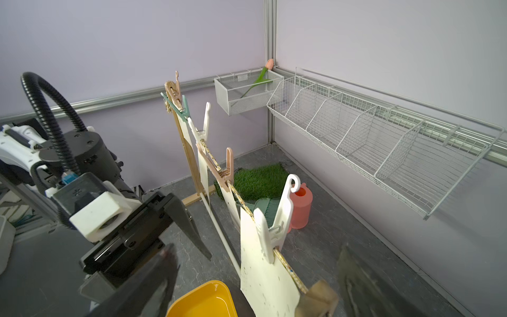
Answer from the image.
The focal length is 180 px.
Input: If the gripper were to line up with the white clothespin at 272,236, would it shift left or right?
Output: Right, I think.
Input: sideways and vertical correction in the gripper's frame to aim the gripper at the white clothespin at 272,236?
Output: Move 1.3 cm right and 3.5 cm down.
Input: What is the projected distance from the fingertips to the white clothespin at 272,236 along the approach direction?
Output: Approximately 4.2 cm.
